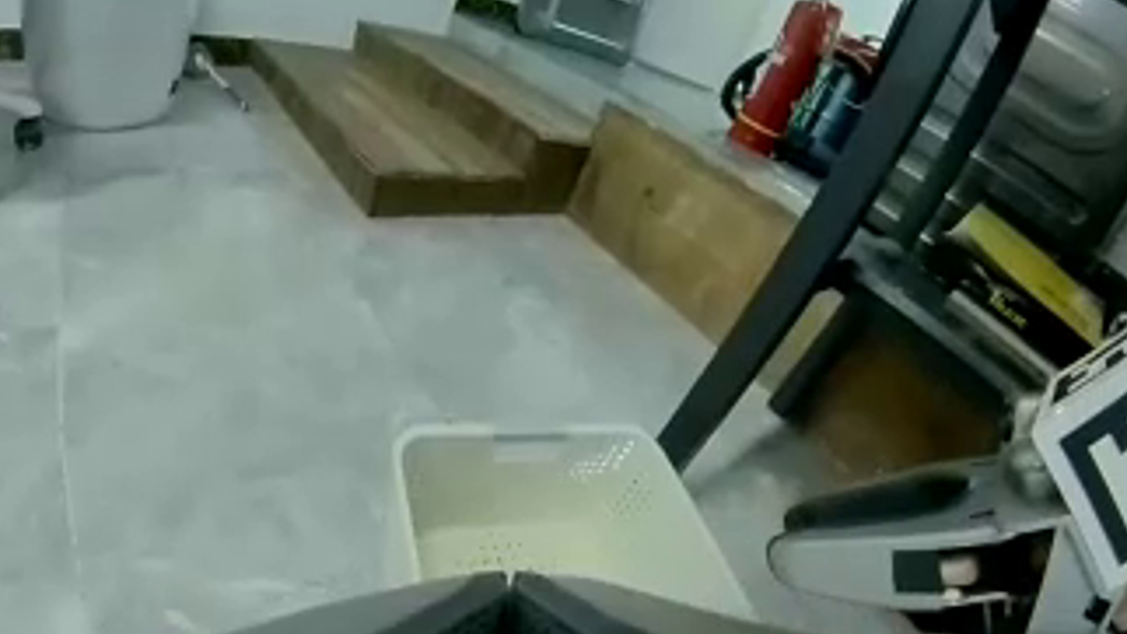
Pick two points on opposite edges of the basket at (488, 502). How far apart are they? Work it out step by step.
Actual size ~ 27.0 cm
Edge pixels: (399, 491), (701, 524)
Apparent size = sqrt((701 - 399)**2 + (524 - 491)**2) = 304 px
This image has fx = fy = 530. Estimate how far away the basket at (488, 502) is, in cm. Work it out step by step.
Depth = focal length * actual size / apparent size = 530 * 27.0 / 304 = 47.1 cm
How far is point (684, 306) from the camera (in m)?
1.077
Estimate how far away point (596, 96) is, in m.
1.364
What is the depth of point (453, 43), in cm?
171.2
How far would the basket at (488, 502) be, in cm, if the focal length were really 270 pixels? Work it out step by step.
Depth = focal length * actual size / apparent size = 270 * 27.0 / 304 = 24.0 cm
